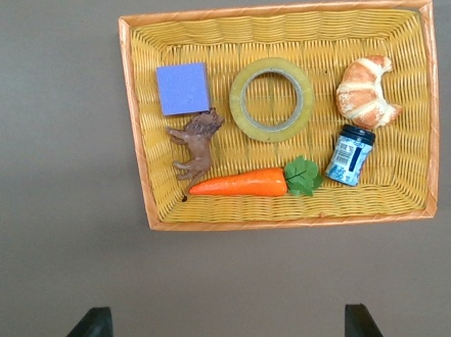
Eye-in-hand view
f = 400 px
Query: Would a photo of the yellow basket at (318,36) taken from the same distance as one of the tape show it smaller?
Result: no
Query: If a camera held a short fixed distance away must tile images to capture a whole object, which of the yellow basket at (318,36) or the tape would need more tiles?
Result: the yellow basket
